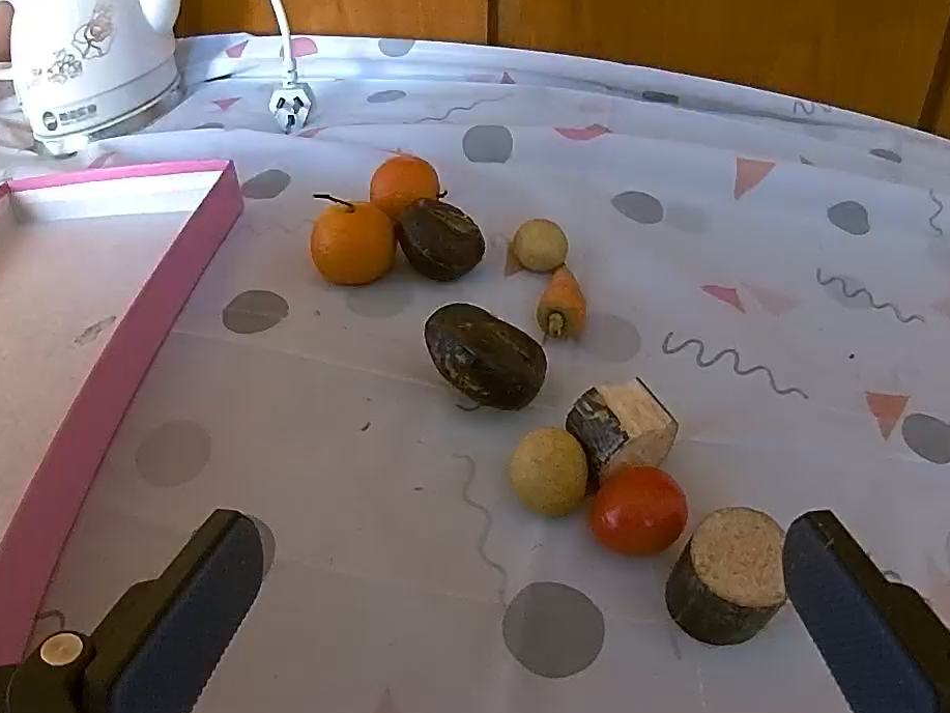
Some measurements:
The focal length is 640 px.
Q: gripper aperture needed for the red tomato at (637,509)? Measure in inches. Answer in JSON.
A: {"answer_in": 1.2}
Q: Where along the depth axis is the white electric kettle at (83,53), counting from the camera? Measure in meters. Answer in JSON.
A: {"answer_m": 0.372}
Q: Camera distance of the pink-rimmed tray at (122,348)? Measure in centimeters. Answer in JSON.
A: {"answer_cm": 21.3}
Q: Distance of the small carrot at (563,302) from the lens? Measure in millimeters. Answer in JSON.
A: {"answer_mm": 265}
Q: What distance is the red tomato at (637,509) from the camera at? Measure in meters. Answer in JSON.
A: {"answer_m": 0.187}
